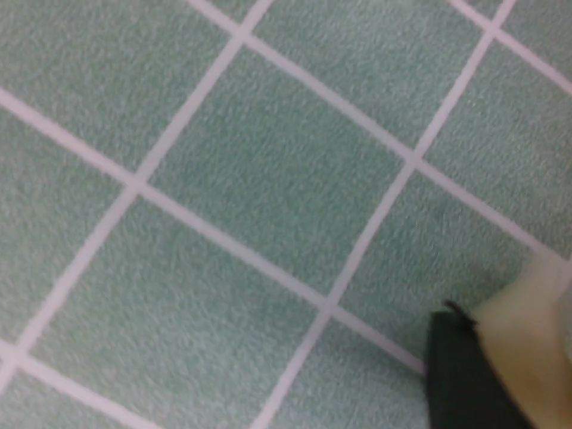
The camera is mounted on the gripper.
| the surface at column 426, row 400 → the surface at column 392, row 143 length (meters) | 0.060 |
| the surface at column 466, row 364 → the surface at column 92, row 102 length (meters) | 0.091 |
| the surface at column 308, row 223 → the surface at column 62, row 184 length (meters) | 0.052 |
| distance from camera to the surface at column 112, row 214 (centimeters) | 11.5 |
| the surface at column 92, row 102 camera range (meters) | 0.117 |
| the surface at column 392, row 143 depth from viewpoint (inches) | 5.0 |
